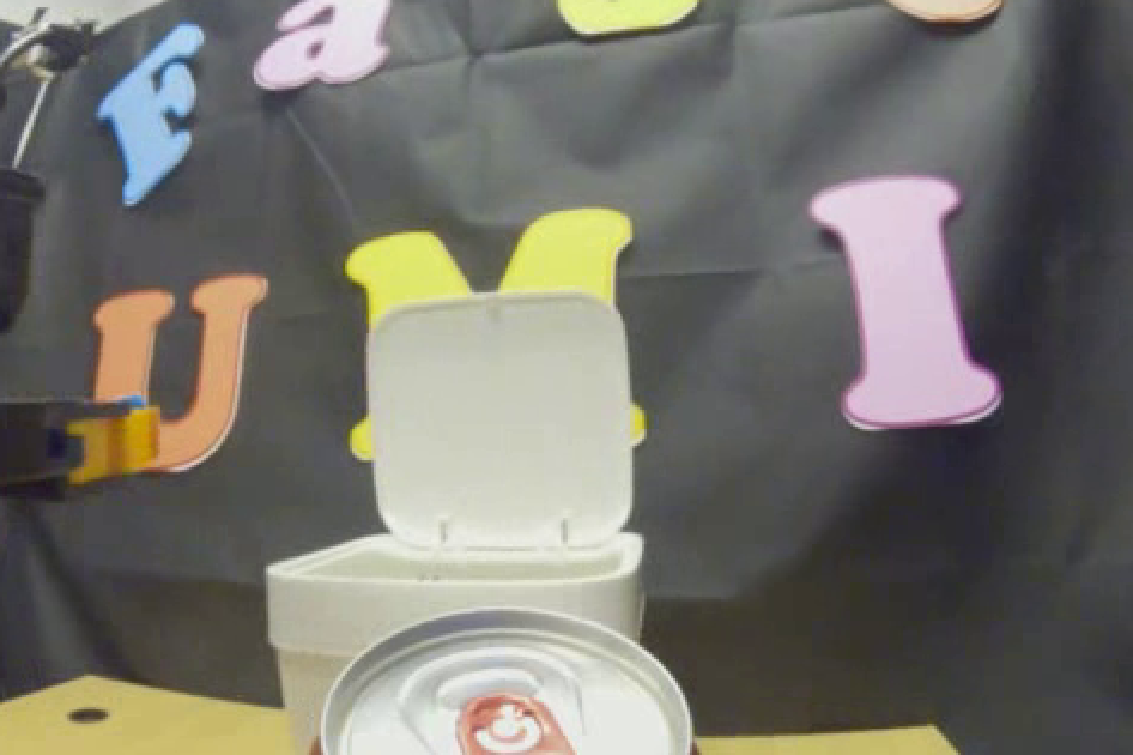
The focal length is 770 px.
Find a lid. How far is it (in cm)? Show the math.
Position in the image: (499, 372)
Edges: (372, 419), (631, 419)
Span in the image = 631 - 372 = 259 px
True span ≈ 18.4 cm
Depth = focal length · true span / span in the image = 770 · 18.4 / 259 = 54.7 cm
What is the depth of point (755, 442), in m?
0.740
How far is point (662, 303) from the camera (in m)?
0.778
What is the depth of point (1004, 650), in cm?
66.0
